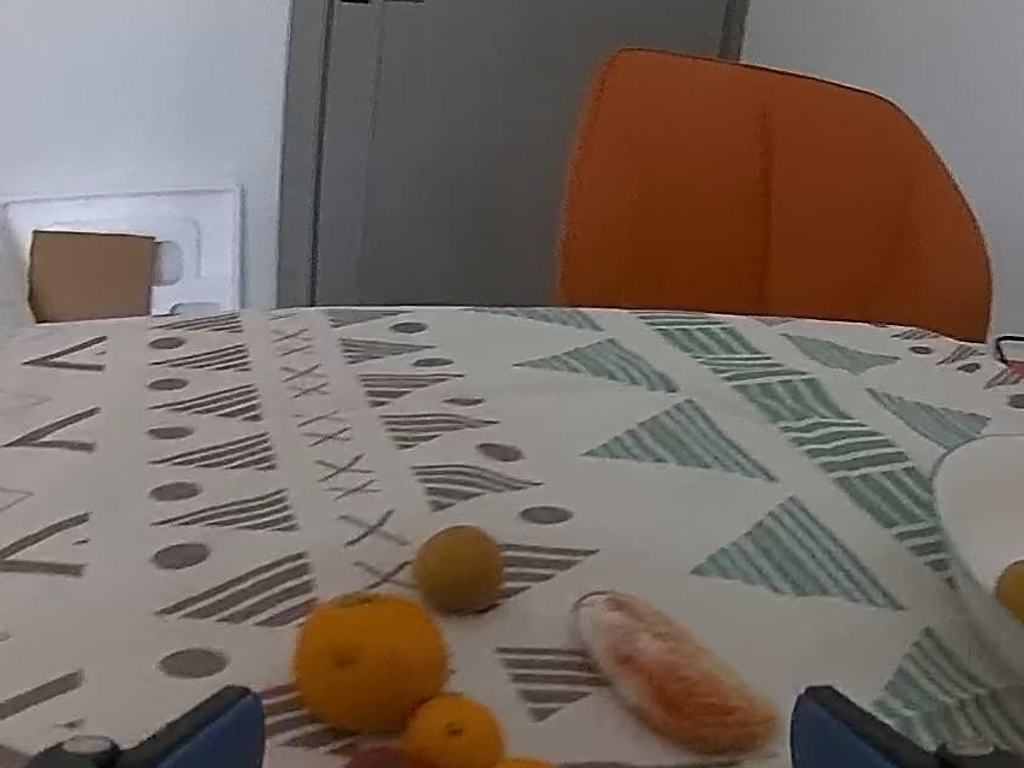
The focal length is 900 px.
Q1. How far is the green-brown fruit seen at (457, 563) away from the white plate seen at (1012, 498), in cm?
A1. Approximately 23.1 cm.

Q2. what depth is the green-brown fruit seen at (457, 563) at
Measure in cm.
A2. Approximately 26.3 cm.

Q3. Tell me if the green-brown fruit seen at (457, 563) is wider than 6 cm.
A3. No.

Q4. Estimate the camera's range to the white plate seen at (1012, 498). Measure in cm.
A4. Approximately 33.2 cm.

